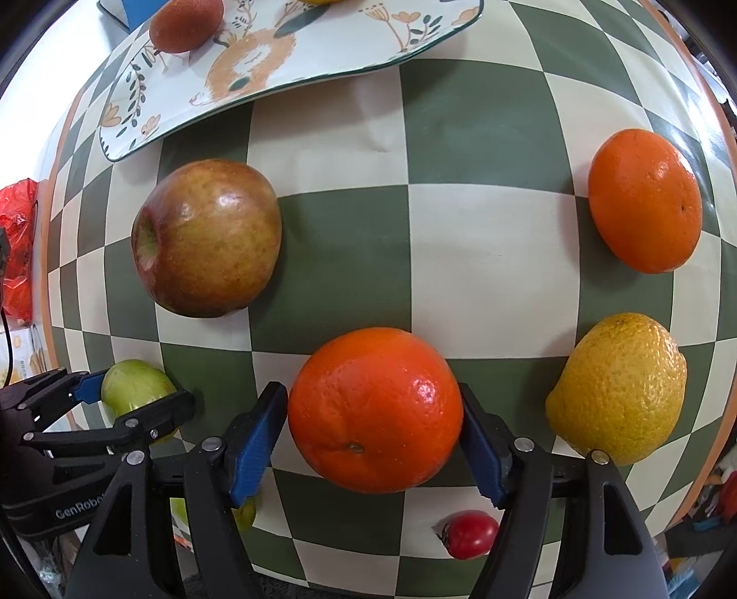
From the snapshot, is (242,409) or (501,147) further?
(242,409)

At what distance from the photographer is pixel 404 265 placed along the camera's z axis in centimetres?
11.2

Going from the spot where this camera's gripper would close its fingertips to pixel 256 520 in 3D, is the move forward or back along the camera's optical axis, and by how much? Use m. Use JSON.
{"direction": "forward", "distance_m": 0.026}

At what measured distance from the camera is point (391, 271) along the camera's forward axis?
11.3 cm

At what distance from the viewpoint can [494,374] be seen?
0.11 m

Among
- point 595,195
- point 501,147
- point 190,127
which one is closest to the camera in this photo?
point 595,195

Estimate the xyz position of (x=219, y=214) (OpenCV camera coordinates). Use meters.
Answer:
(-0.046, -0.031, 0.077)

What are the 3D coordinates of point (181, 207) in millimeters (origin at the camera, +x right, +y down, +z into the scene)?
(-58, -33, 71)

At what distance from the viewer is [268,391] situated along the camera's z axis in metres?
0.10

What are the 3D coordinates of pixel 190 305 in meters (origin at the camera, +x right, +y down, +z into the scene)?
(-0.061, -0.003, 0.085)

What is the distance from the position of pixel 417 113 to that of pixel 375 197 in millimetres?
45

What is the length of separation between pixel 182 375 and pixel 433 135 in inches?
7.32

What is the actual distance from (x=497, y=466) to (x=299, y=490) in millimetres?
123

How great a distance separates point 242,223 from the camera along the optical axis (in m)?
0.08

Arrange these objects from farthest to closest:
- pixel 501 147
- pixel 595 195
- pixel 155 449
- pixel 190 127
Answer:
pixel 155 449, pixel 190 127, pixel 501 147, pixel 595 195

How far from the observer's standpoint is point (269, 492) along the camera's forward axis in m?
0.14

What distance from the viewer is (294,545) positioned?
153mm

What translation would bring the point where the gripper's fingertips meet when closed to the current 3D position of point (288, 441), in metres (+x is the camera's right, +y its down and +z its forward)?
(-0.042, 0.031, 0.006)

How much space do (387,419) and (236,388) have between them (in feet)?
0.31

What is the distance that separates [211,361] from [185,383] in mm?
32

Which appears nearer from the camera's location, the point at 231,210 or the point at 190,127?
the point at 231,210

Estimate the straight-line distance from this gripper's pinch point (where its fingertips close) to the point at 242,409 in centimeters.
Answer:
7.1

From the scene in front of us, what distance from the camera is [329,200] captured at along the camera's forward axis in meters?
0.11

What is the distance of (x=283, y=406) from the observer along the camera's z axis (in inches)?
4.27

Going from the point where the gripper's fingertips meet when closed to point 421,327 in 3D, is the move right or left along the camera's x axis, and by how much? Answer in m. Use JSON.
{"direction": "right", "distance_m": 0.021}
